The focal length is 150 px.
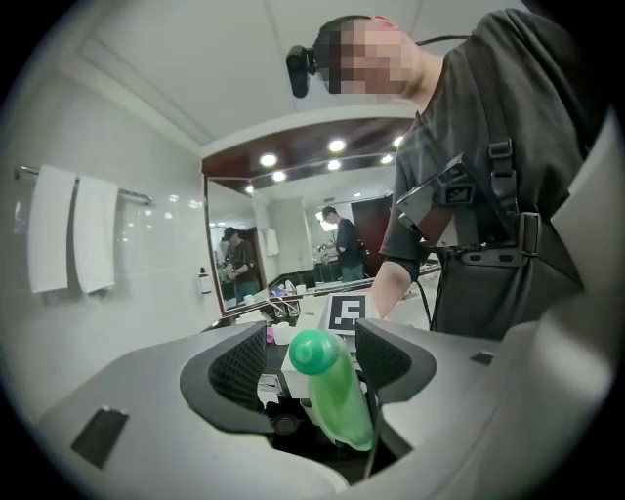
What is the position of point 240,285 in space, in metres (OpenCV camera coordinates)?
(-0.544, 0.316, 1.105)

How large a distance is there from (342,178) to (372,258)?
4.316ft

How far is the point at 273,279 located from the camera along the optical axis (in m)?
2.162

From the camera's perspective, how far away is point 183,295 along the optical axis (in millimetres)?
645

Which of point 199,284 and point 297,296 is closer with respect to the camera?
point 199,284

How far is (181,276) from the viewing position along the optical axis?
660 mm

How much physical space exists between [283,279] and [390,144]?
2283 mm

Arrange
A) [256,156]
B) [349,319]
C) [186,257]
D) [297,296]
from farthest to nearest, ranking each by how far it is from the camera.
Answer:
[297,296], [256,156], [186,257], [349,319]

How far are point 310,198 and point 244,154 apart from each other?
5.645 ft

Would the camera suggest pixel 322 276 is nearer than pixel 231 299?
No

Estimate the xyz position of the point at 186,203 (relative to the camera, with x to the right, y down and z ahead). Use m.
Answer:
(-0.764, -0.265, 0.750)

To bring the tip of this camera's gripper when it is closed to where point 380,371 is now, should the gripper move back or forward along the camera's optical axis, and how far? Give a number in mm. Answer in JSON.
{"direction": "back", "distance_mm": 36}

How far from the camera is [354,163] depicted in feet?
3.748

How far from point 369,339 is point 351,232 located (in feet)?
7.611

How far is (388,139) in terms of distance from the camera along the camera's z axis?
2.800 ft

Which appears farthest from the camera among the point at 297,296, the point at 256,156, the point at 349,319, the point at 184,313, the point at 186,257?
the point at 297,296

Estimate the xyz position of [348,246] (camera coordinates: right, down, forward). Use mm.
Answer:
(617, 7, 2296)

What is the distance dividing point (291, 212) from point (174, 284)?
81.15 inches

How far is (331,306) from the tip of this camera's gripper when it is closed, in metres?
0.115

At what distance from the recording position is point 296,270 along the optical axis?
2.488 meters

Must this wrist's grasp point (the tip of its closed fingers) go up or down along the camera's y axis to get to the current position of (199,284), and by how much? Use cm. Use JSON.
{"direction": "down", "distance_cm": 18.0}

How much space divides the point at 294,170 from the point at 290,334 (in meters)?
1.182

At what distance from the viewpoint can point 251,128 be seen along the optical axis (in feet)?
2.602

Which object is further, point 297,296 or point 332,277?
point 332,277

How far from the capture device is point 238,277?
3.620 feet

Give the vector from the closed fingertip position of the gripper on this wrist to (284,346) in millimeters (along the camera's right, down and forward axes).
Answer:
(-136, 476, 582)

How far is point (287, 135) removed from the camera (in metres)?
0.823
